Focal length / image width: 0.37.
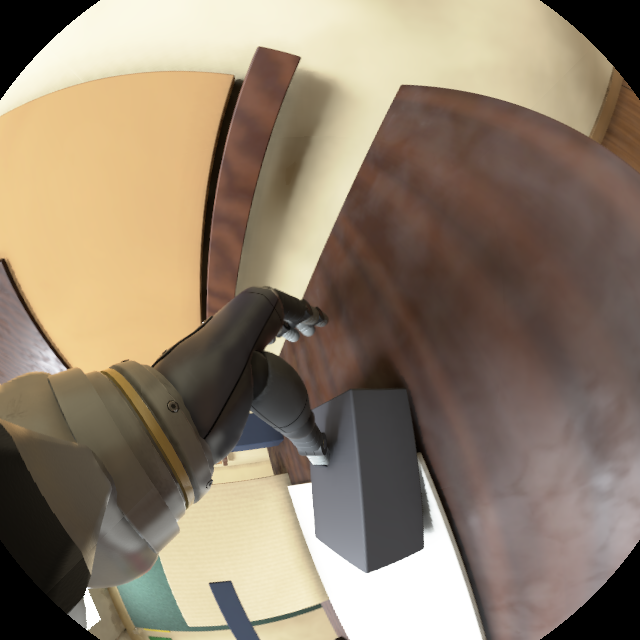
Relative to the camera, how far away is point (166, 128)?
133 millimetres

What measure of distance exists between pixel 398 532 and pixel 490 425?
0.090 m

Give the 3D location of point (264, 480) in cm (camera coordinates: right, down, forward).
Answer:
(-11.7, 33.9, 40.5)

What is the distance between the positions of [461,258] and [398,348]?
0.085 metres

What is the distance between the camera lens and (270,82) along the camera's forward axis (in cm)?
12.2

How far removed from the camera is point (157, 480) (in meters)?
0.039

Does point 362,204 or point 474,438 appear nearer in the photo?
point 474,438

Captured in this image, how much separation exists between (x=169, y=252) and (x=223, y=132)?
156 mm

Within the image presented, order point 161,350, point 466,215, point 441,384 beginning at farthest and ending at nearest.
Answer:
point 161,350 → point 441,384 → point 466,215

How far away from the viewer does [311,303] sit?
0.321 meters

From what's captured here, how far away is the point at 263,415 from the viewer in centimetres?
10.1

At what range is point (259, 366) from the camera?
0.313 ft

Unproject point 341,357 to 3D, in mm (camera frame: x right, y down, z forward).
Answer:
(23, 41, 252)

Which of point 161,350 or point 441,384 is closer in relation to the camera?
point 441,384

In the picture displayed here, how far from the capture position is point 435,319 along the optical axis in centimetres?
14.5

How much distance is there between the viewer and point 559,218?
0.210ft

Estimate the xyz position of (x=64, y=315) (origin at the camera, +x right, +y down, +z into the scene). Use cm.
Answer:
(-42.3, -0.7, 22.0)

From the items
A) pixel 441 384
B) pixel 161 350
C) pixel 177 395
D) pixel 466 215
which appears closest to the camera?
pixel 177 395

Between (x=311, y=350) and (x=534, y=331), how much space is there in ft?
0.884

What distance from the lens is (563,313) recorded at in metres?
0.068

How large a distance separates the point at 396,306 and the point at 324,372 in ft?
0.471

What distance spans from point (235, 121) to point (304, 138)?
0.096 metres

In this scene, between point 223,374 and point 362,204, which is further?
point 362,204
